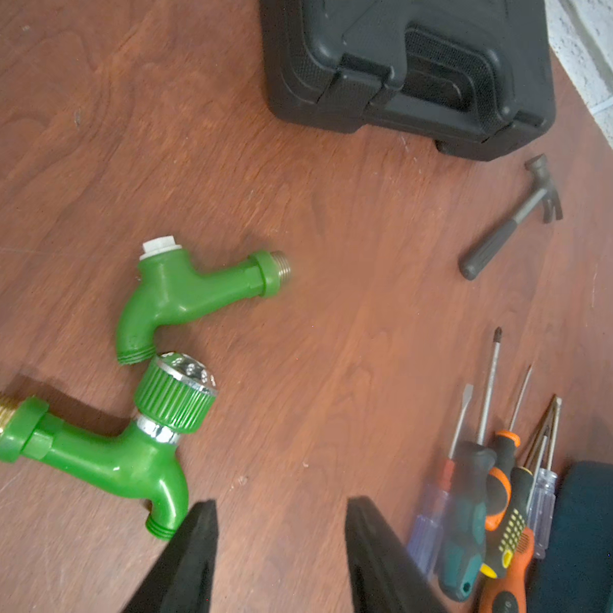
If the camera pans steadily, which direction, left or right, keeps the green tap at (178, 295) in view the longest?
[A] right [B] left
[B] left
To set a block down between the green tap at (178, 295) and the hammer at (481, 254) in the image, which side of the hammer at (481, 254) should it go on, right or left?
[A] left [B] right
[A] left
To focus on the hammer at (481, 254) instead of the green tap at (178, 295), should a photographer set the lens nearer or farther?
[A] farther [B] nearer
[A] farther
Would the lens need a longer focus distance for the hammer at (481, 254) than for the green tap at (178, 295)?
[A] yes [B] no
[A] yes
